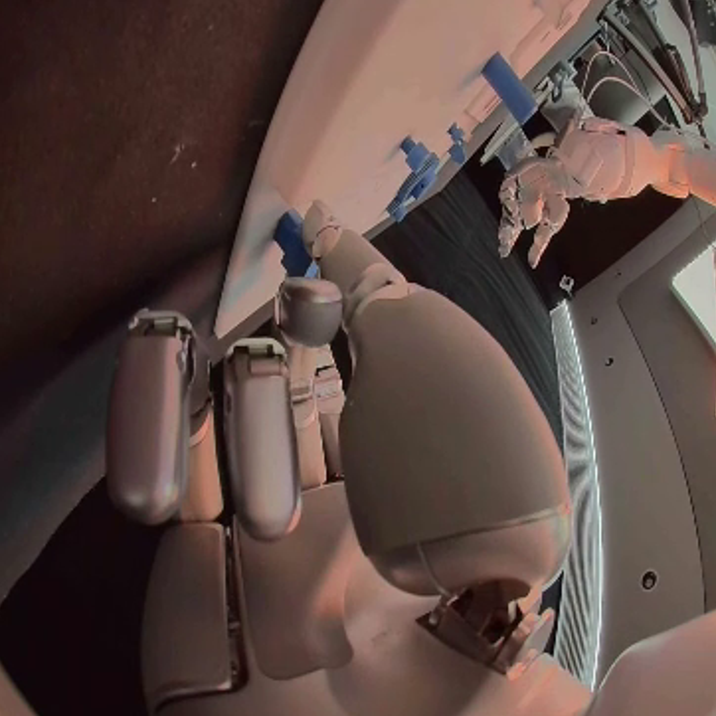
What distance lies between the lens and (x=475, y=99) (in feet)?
0.595

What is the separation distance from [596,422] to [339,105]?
2.176 m

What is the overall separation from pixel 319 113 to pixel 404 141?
0.073 metres

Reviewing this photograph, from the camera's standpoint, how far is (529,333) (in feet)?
5.883

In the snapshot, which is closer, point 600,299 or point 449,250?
point 449,250

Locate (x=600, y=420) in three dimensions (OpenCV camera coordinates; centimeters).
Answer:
(166.0, 39.3, 137.7)

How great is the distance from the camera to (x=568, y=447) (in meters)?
1.482

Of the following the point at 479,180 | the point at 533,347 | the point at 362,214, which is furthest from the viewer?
the point at 479,180

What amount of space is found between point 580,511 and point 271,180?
1.871 m

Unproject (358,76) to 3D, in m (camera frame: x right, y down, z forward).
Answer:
(0.000, -0.060, 0.055)

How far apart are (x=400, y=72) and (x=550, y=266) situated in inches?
129.73

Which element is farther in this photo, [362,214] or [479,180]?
[479,180]

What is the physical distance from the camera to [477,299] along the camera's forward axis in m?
1.410

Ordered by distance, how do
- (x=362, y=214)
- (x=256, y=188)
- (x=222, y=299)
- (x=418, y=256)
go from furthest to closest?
(x=418, y=256) > (x=362, y=214) > (x=222, y=299) > (x=256, y=188)

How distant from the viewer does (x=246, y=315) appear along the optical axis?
18.6 centimetres

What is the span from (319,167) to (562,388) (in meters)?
2.475

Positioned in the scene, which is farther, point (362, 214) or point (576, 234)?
point (576, 234)

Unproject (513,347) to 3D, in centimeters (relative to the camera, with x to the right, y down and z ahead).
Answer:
(97.1, -3.8, 150.4)

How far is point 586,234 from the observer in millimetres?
2017

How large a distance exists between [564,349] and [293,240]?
2.782 meters

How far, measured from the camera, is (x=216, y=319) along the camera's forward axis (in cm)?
15.2

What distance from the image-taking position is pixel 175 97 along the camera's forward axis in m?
0.041

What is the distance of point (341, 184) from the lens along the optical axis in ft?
0.349
